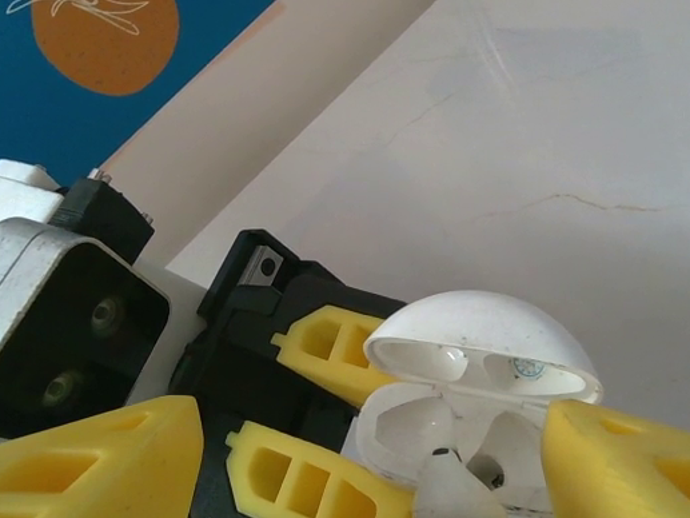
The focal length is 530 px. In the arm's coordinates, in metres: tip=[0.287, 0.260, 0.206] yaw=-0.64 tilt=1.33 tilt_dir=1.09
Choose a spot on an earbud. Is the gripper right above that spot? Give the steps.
Earbud: pixel (458, 502)
Where the gripper would land: (420, 462)
Error right in the picture ≈ 0.008 m
Error up in the picture ≈ -0.010 m
Picture right, in the arm's axes = (cos(yaw), sin(yaw)) = (cos(-0.64), sin(-0.64)) = (0.802, -0.597)
Picture up, in the arm's axes = (-sin(yaw), cos(yaw)) = (0.597, 0.802)
Move = error right × picture right + error up × picture up = 0.008 × (0.802, -0.597) + (-0.010) × (0.597, 0.802) = (0.000, -0.013) m
Goal = tip + move = (0.287, 0.260) + (0.000, -0.013) = (0.287, 0.247) m
Length of the move = √(0.000² + (-0.013)²) = 0.013 m
Lined up (within 0.02 m)? 0.013 < 0.02, so yes
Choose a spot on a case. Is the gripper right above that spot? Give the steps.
Case: pixel (487, 334)
Where the gripper would land: (420, 462)
Error right in the picture ≈ 0.023 m
Error up in the picture ≈ 0.013 m
Picture right, in the arm's axes = (cos(yaw), sin(yaw)) = (cos(-0.64), sin(-0.64)) = (0.802, -0.597)
Picture up, in the arm's axes = (-sin(yaw), cos(yaw)) = (0.597, 0.802)
Move = error right × picture right + error up × picture up = 0.023 × (0.802, -0.597) + 0.013 × (0.597, 0.802) = (0.026, -0.003) m
Goal = tip + move = (0.287, 0.260) + (0.026, -0.003) = (0.313, 0.257) m
Length of the move = √(0.026² + (-0.003)²) = 0.026 m
Lined up (within 0.02 m)? 0.026 ≥ 0.02, so no
